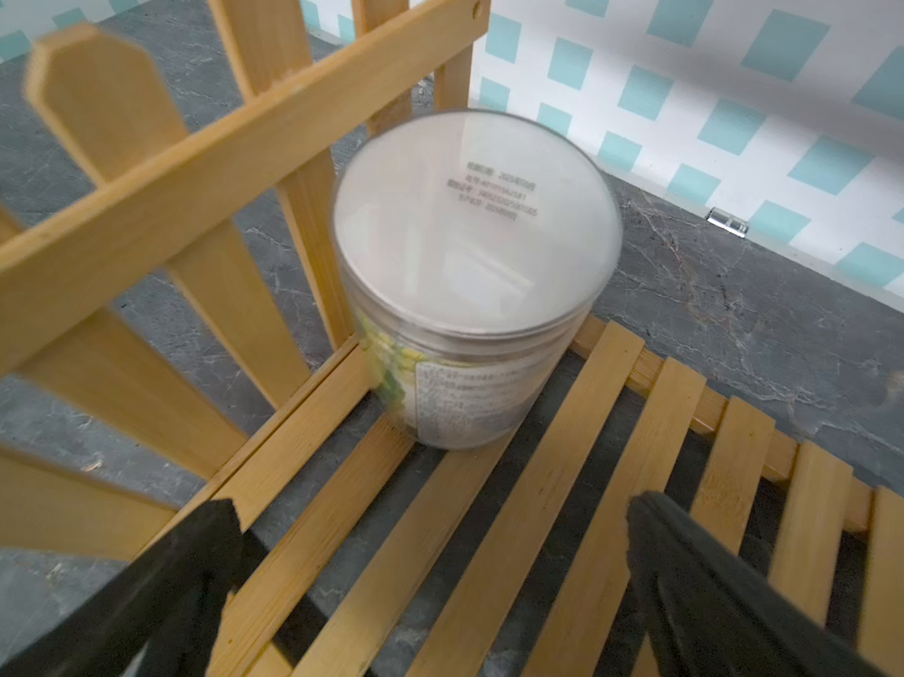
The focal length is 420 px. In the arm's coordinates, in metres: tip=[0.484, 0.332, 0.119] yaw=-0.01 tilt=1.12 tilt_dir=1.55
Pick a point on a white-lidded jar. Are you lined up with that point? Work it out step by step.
White-lidded jar: pixel (479, 219)
Spot straight below the gripper: (427, 573)
Offset right in the image ≈ 0.012 m
Offset up in the image ≈ 0.073 m
Image right, in the arm's axes = (cos(yaw), sin(yaw)) = (cos(-0.01), sin(-0.01)) = (1.000, -0.010)
Image up, in the arm's axes = (-sin(yaw), cos(yaw)) = (0.010, 1.000)
Move = offset right × image right + offset up × image up = 0.012 × (1.000, -0.010) + 0.073 × (0.010, 1.000) = (0.013, 0.073) m
New position = tip + move = (0.484, 0.332) + (0.013, 0.073) = (0.497, 0.405) m
Length of the move = √(0.013² + 0.073²) = 0.074 m
Lined up (within 0.02 m)? 0.074 ≥ 0.02, so no
